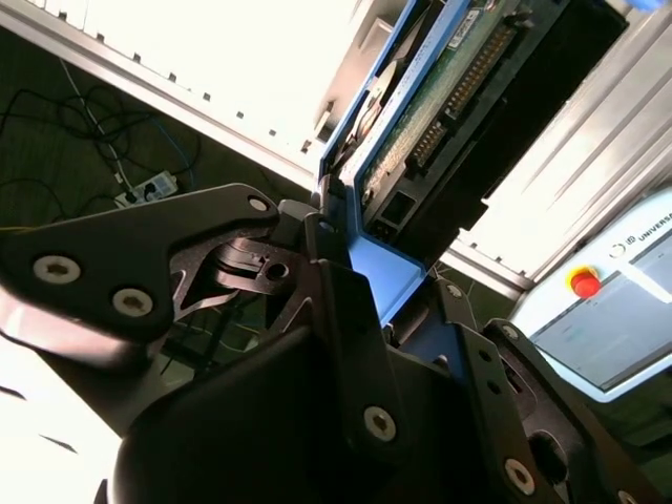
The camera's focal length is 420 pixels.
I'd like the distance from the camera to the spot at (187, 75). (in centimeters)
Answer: 43.6
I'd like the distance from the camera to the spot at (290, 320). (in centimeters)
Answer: 9.7
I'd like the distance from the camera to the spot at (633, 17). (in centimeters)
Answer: 38.2
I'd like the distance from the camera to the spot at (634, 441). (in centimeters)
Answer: 186.7
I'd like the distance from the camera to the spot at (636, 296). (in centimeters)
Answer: 49.7
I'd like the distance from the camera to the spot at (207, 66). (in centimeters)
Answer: 43.1
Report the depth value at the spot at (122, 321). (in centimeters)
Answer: 6.4
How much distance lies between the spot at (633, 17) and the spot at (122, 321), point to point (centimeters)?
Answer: 50.0
